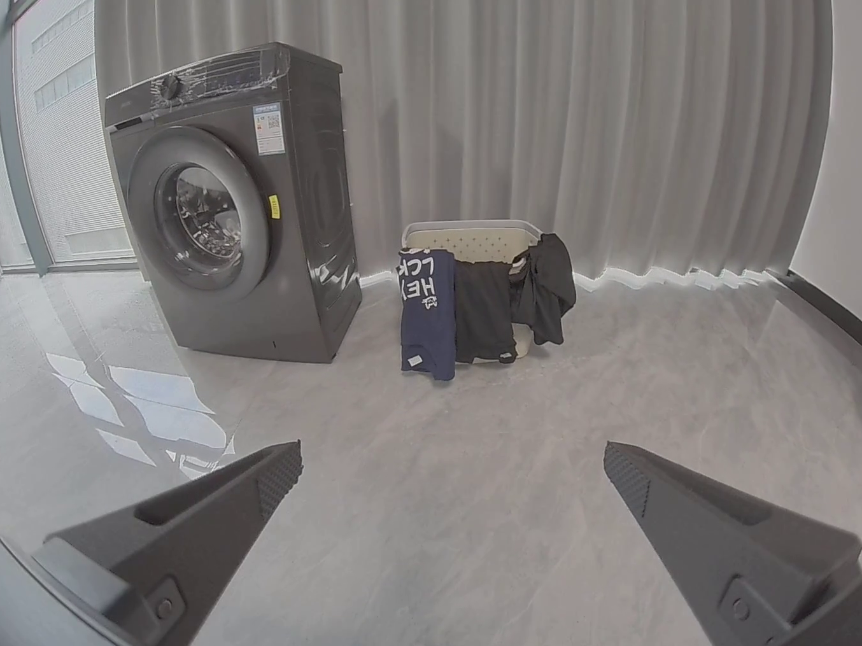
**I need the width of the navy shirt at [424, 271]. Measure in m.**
0.129 m

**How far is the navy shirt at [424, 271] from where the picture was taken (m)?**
0.761 m

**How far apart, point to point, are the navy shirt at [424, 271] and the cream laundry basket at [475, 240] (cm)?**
31.8 cm

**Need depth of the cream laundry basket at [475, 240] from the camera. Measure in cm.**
102.8 cm

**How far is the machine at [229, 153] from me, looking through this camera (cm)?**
62.7 cm

